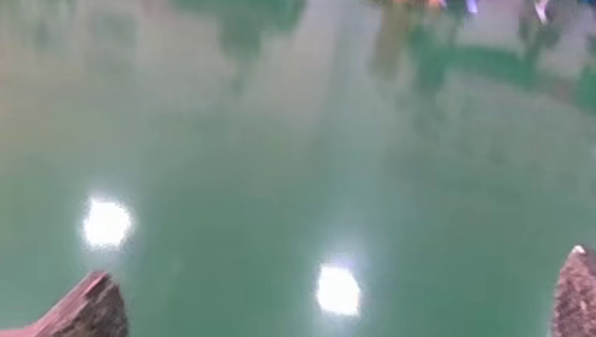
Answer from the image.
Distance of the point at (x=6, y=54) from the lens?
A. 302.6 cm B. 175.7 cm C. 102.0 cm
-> A.
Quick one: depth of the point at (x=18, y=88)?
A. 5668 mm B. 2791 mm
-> B.
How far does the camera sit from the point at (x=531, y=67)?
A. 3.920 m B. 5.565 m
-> A.
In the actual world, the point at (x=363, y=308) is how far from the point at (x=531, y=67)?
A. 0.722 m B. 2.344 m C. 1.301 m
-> B.
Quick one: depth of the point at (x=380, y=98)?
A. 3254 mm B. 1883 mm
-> A.
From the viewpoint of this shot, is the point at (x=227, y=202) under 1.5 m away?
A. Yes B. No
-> B.
